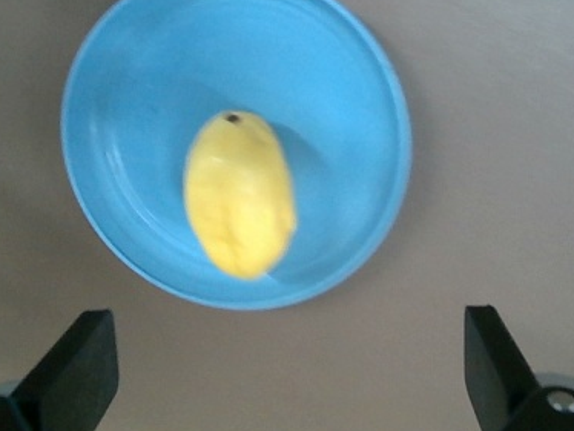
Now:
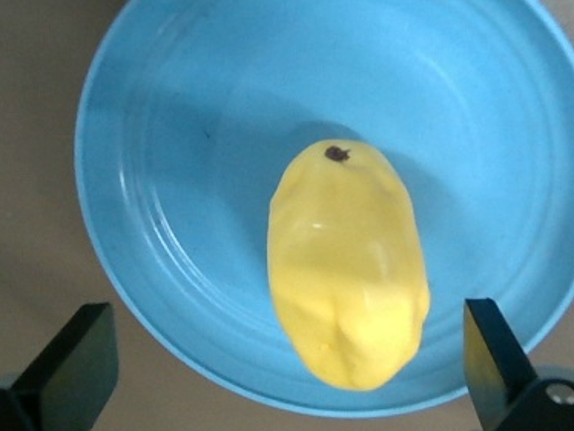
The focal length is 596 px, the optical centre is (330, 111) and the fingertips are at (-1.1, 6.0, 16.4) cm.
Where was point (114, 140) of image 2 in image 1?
[89, 111]
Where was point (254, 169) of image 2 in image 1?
[184, 134]
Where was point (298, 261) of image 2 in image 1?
[203, 183]
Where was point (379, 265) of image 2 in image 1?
[253, 186]
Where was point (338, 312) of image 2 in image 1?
[226, 216]
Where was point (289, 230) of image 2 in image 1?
[199, 165]
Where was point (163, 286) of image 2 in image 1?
[118, 215]
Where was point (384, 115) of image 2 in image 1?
[272, 99]
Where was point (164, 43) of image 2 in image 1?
[126, 46]
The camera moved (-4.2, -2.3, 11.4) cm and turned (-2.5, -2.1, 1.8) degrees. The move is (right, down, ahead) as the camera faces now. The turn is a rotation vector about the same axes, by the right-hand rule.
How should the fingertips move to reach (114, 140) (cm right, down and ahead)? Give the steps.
Same point in image 1: (89, 111)
Lens distortion: small
Without the rotation = (89, 111) rotated by (2.5, 2.1, -1.8) degrees = (114, 92)
Parallax in y = 92 − 140 = -48 px
Pixels from centre = 92 − 111 = -19 px
Depth = (focal length × move down − pixels from centre × move ahead) / parallax = (596 × (-2.3) − (-19) × 11.4) / (-48) = (-1370.8 − (-216.6)) / (-48) = -1154.2 / (-48) = 24.0 cm
Right of the camera = (x − centre x) × depth / focal length = (114 − 330) × 24.0 / 596 = -8.7 cm
Down from the camera = (y − centre y) × depth / focal length = (140 − 111) × 24.0 / 596 = 1.2 cm
Offset = (right, down, depth) − fingertips = (-8.7, 1.2, 24.0) − (-1.1, 6.0, 16.4) = (-7.6, -4.8, 7.6) cm
Between the fingers? no
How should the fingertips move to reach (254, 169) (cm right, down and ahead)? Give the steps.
Same point in image 1: (184, 134)
Lens distortion: small
Without the rotation = (184, 134) rotated by (2.5, 2.1, -1.8) degrees = (207, 112)
Parallax in y = 112 − 169 = -57 px
Pixels from centre = 112 − 111 = 1 px
Depth = (focal length × move down − pixels from centre × move ahead) / parallax = (596 × (-2.3) − 1 × 11.4) / (-57) = (-1370.8 − 11.4) / (-57) = -1382.2 / (-57) = 24.2 cm
Right of the camera = (x − centre x) × depth / focal length = (254 − 330) × 24.2 / 596 = -3.1 cm
Down from the camera = (y − centre y) × depth / focal length = (169 − 111) × 24.2 / 596 = 2.4 cm
Offset = (right, down, depth) − fingertips = (-3.1, 2.4, 24.2) − (-1.1, 6.0, 16.4) = (-2.0, -3.6, 7.8) cm
Between the fingers? no
